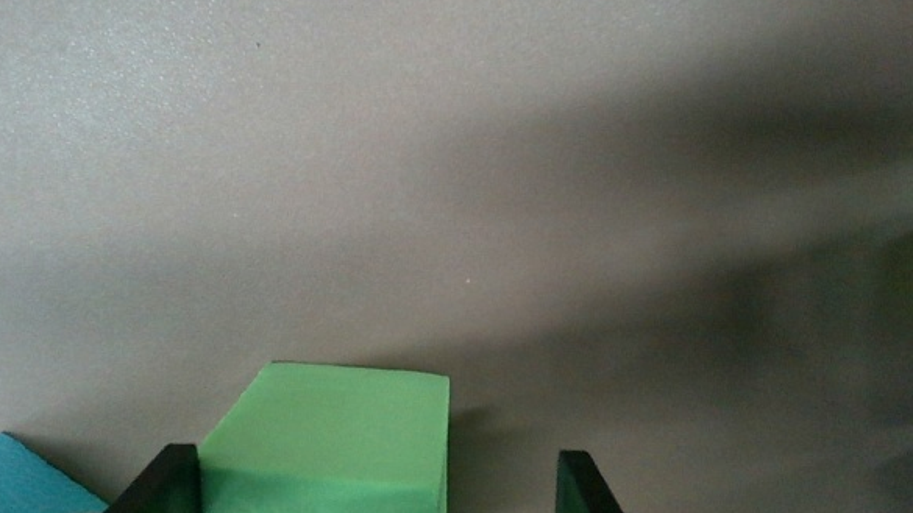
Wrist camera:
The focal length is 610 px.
Euclidean distance, fingertips → the green block at (326, 496)?
=> about 3 centimeters
